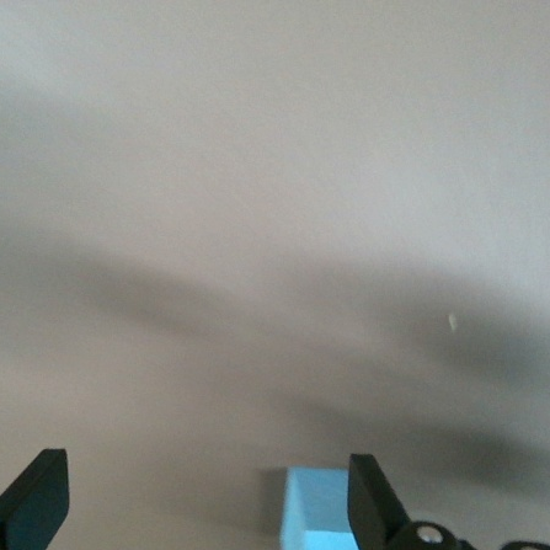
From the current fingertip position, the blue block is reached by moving 52 mm right, 71 mm down and 78 mm forward.
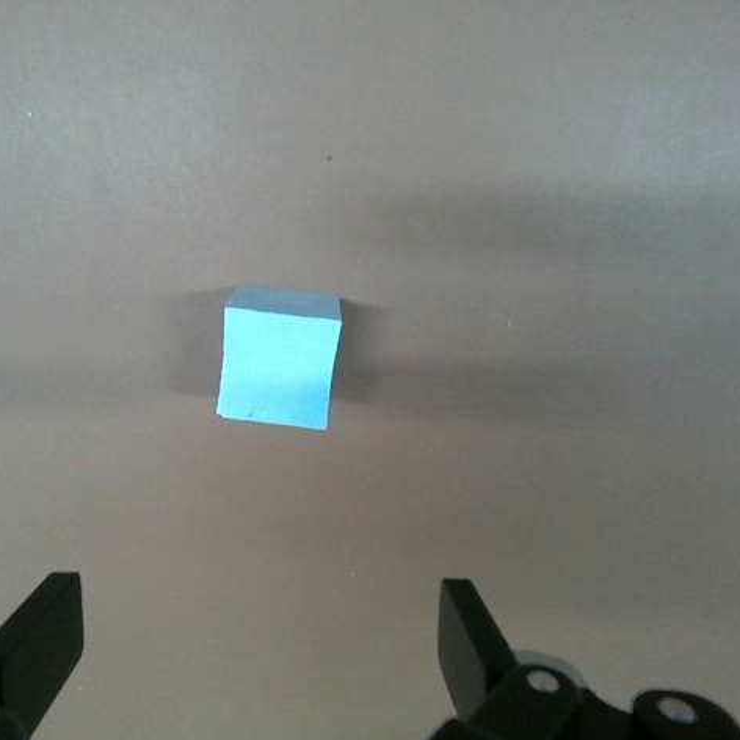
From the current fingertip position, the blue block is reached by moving 2 mm right, 73 mm up and 144 mm forward.
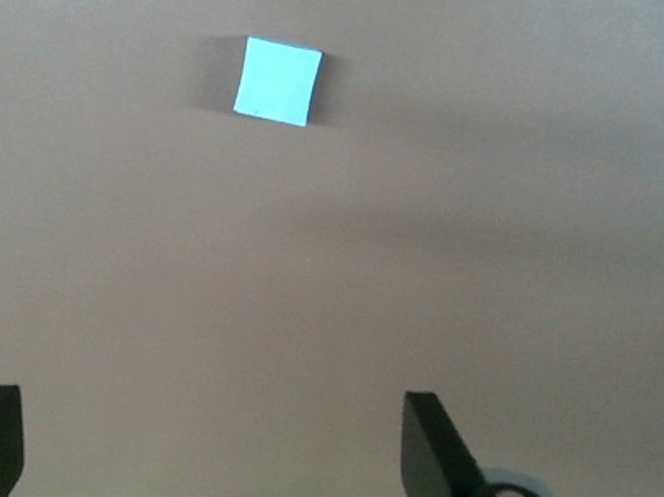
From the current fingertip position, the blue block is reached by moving 30 mm right, 119 mm up and 353 mm forward.
